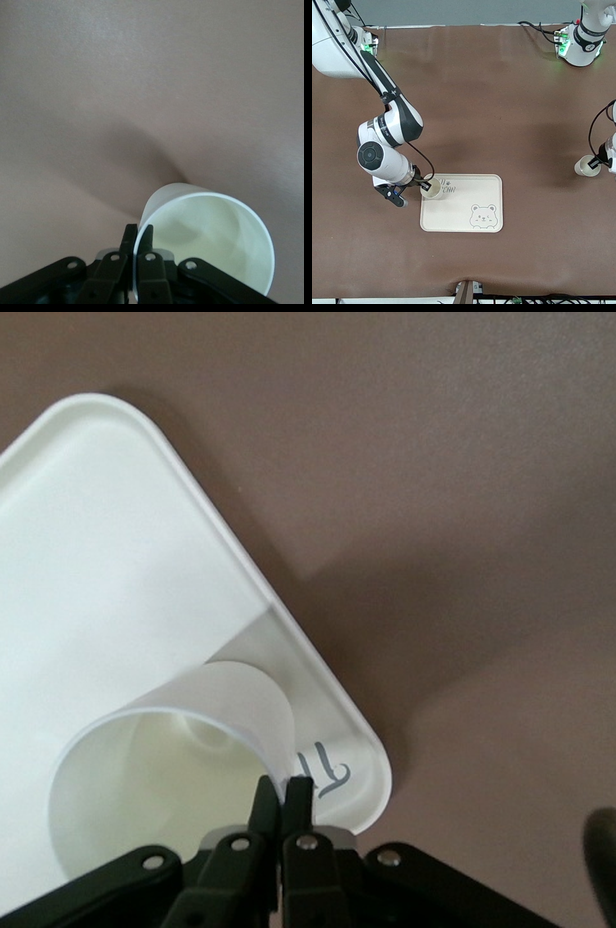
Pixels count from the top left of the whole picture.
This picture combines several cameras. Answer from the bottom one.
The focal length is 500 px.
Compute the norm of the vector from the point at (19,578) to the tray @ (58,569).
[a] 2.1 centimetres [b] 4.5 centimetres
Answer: [a] 2.1 centimetres
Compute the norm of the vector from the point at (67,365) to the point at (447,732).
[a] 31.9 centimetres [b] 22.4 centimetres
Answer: [b] 22.4 centimetres
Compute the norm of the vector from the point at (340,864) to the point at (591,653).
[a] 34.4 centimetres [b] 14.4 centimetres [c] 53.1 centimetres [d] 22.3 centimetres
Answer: [b] 14.4 centimetres
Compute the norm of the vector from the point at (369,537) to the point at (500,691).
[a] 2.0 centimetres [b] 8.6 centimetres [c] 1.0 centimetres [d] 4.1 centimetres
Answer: [b] 8.6 centimetres
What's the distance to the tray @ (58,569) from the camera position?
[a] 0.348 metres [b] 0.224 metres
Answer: [b] 0.224 metres
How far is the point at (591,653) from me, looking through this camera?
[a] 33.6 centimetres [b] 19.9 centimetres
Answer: [b] 19.9 centimetres
